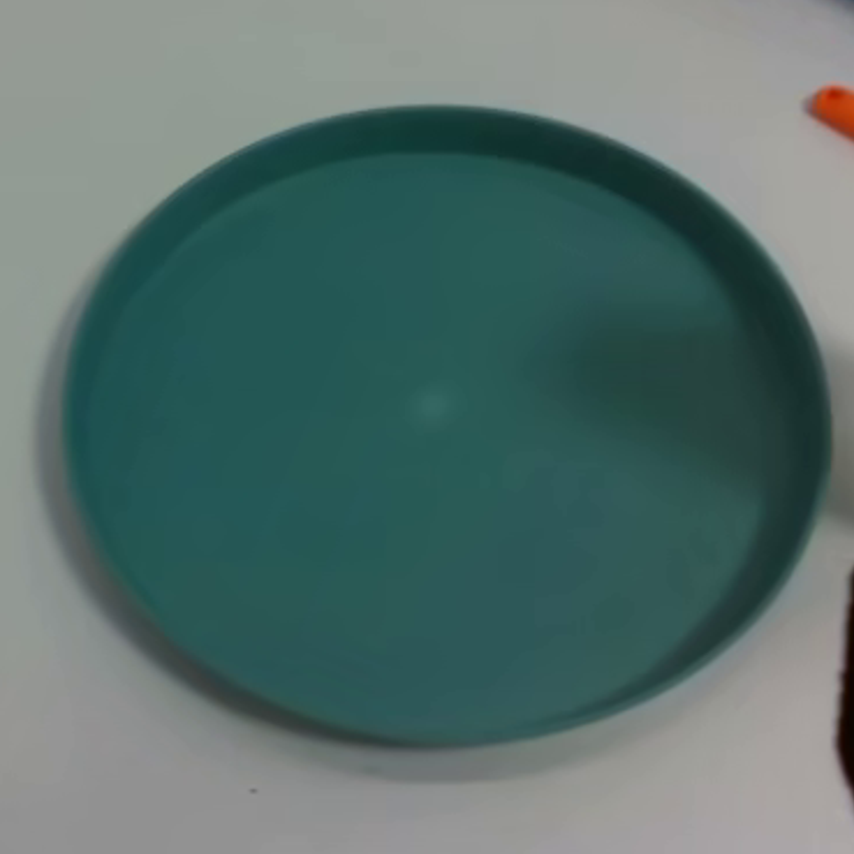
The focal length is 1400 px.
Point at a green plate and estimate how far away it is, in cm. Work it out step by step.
Position in the image: (447, 406)
Edges: (65, 425), (829, 425)
Size in the image = 829 − 65 = 764 px
True size ≈ 22.3 cm
Distance = focal length × true size / size in the image = 1400 × 22.3 / 764 = 40.9 cm
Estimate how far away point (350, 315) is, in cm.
45.6
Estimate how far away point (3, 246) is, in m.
0.492
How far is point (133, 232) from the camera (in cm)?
46.7
